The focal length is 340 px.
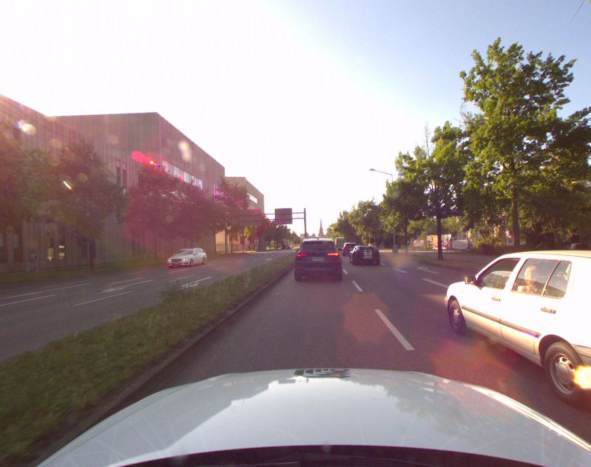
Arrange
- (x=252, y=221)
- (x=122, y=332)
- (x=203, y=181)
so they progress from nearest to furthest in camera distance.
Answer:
(x=122, y=332) → (x=252, y=221) → (x=203, y=181)

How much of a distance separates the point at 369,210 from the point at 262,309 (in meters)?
57.3

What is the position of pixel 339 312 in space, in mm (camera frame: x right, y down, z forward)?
(981, 1725, 7319)

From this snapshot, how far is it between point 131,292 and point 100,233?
52.2ft

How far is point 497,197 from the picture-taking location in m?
17.1

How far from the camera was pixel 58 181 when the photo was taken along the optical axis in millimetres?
25185

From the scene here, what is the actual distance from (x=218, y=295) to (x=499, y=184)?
42.2 feet

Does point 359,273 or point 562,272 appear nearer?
point 562,272

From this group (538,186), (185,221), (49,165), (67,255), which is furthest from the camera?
(185,221)

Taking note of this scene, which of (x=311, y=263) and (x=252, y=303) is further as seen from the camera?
(x=311, y=263)

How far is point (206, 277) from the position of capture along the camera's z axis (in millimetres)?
16841

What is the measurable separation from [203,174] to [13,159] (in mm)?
57255

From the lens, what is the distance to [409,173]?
26256mm

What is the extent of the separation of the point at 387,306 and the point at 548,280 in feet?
14.4

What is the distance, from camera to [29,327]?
6979 mm

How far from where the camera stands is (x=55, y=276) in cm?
2163

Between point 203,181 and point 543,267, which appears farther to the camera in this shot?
point 203,181

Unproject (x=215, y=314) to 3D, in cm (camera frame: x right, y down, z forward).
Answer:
(-145, 146, 624)

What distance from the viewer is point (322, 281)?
1347cm

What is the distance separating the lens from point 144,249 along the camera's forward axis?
4738cm

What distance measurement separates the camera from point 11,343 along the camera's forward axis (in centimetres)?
563

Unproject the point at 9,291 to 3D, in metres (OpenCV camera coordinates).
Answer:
(-12.70, 2.58, 15.89)

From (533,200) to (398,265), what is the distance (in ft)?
31.7
